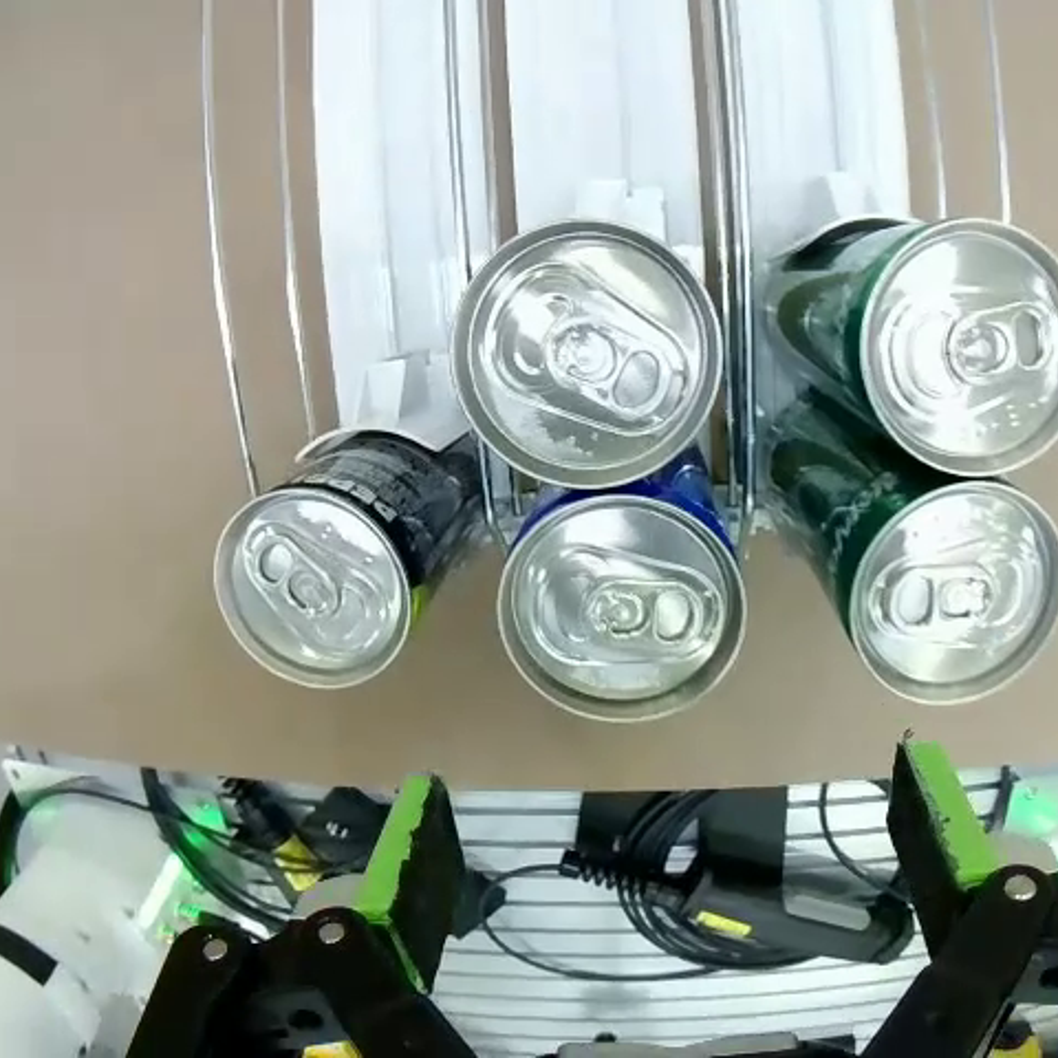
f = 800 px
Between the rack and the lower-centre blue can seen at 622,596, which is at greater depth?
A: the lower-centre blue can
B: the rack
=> B: the rack
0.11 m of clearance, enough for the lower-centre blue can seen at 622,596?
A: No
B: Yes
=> B: Yes
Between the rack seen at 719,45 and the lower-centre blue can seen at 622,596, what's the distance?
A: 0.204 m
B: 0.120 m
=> A: 0.204 m
